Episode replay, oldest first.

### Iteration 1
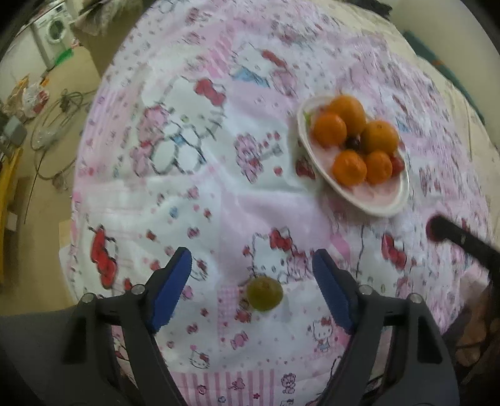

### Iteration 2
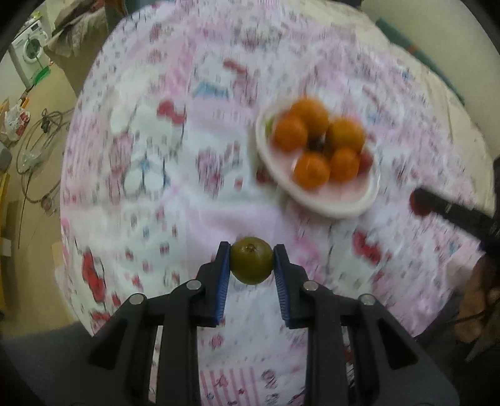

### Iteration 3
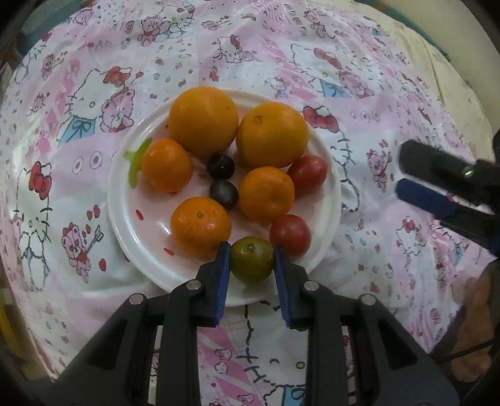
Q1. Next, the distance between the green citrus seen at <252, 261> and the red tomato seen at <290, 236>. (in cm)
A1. 3.7cm

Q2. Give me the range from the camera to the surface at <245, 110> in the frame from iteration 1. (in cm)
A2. 20.3cm

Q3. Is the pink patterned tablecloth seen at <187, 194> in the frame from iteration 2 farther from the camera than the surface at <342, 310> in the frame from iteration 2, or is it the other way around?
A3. the pink patterned tablecloth seen at <187, 194> in the frame from iteration 2

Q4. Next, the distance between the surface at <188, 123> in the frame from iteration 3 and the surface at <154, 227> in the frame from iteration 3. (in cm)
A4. 8.4cm

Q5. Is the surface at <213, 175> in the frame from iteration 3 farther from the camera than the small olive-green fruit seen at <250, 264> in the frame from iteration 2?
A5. yep

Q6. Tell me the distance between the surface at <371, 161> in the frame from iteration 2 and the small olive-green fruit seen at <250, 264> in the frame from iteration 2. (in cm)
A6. 24.5cm

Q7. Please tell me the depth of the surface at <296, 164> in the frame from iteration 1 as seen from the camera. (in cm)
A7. 20.2cm

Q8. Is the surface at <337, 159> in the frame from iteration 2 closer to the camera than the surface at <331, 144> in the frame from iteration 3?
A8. nope

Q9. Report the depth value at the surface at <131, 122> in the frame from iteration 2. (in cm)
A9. 18.9cm

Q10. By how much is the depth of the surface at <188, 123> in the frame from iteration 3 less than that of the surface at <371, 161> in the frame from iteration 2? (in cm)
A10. 11.3cm

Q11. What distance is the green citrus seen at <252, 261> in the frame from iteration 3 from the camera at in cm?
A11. 10.7cm

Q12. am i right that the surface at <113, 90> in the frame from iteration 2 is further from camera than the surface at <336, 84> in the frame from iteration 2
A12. nope

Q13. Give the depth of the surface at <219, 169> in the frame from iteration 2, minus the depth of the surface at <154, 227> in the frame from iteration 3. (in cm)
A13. 7.2cm

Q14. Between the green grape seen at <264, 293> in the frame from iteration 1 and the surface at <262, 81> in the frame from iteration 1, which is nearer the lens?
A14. the green grape seen at <264, 293> in the frame from iteration 1

